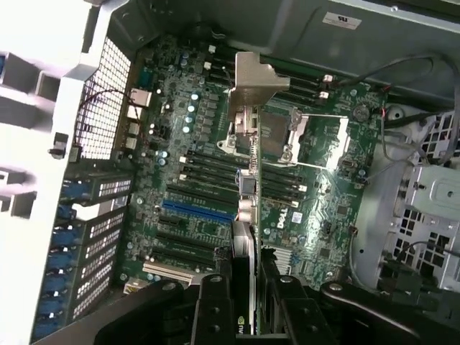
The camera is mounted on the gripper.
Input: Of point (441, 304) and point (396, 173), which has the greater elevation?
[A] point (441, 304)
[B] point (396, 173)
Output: A
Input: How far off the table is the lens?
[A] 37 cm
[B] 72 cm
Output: A
